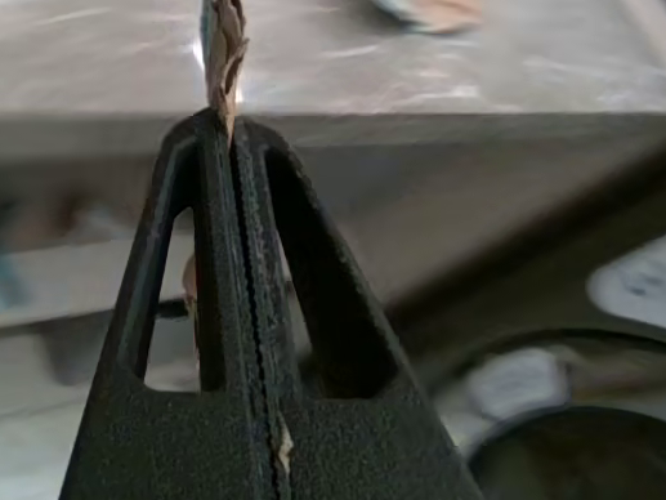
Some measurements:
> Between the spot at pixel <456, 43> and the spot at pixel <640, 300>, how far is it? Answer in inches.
Approximately 14.4 inches
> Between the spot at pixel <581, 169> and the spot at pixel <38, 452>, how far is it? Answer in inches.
Approximately 29.9 inches
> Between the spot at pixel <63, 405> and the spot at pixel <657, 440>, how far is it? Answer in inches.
Approximately 28.6 inches
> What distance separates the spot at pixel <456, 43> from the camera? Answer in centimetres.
Approximately 55.2 centimetres
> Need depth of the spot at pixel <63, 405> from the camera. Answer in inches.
Approximately 44.9 inches
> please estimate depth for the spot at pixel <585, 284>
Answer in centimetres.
Approximately 84.9 centimetres
